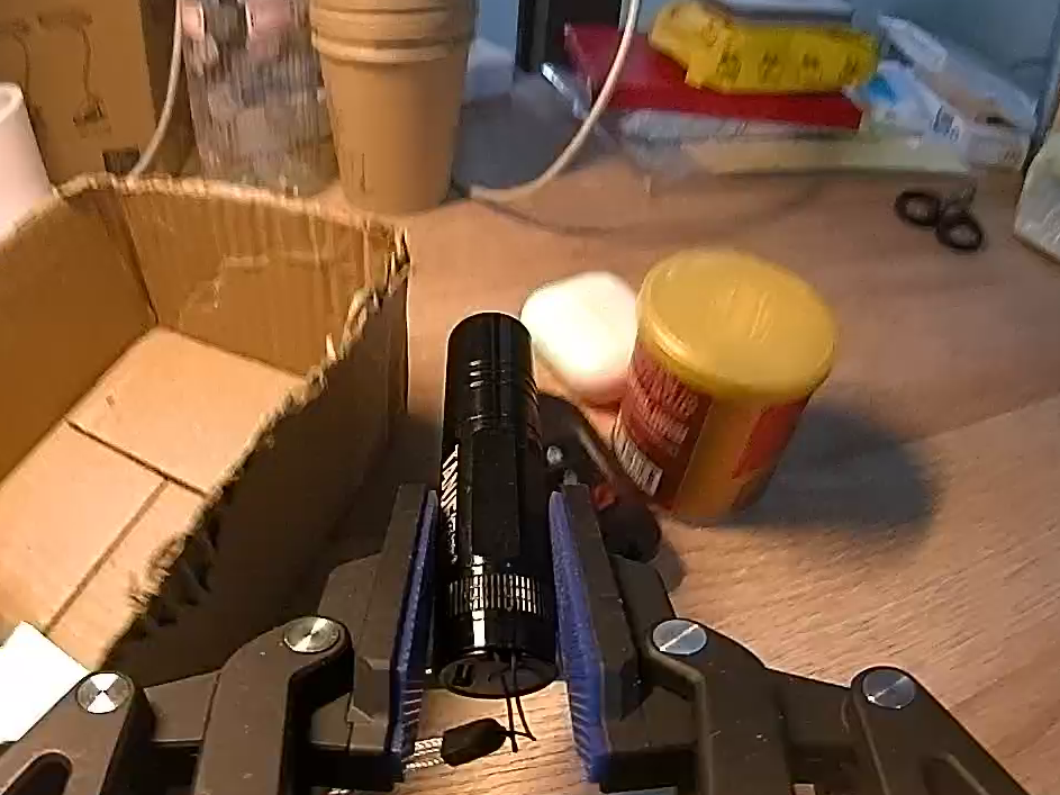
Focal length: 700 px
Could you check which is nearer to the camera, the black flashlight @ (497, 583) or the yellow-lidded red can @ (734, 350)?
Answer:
The black flashlight is closer to the camera.
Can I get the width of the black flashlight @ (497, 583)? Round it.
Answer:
About 2 centimeters, judging by the image.
